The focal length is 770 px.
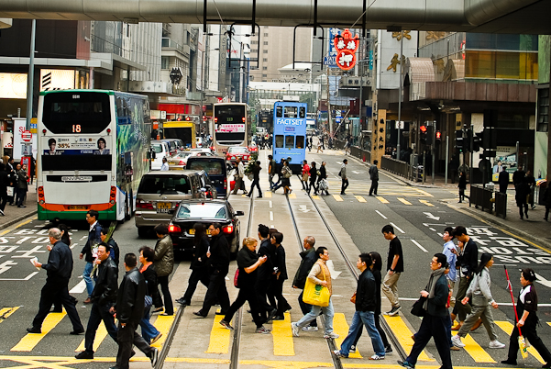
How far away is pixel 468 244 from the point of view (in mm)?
12801

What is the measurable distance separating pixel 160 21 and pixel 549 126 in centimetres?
1684

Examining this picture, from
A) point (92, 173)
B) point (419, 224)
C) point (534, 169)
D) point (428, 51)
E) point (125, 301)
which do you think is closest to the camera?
point (125, 301)

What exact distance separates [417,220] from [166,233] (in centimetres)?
1759

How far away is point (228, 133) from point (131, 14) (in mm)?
36161

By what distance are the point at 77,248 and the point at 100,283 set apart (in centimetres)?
1006

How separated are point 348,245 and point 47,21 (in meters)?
36.7

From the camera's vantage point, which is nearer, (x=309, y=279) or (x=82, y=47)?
(x=309, y=279)

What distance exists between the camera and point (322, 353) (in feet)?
37.0

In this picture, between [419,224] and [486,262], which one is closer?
[486,262]

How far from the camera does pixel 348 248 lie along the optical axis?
21792mm

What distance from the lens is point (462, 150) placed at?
34681 mm

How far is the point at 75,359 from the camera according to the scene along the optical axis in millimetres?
10570

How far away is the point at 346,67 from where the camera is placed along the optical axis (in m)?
72.0

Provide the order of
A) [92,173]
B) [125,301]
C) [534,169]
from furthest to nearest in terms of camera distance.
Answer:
[534,169]
[92,173]
[125,301]

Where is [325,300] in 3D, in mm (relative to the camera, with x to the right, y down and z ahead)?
(733, 1716, 11399)

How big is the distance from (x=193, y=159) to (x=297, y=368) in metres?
21.5

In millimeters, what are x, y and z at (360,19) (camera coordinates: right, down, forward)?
(2668, -5150, 24089)

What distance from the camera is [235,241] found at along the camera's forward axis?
18.3 m

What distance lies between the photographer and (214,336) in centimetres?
1194

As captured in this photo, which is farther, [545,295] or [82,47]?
[82,47]

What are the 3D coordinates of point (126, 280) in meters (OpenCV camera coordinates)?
(-1.88, 1.20, 9.70)

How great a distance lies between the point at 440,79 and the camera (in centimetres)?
5531
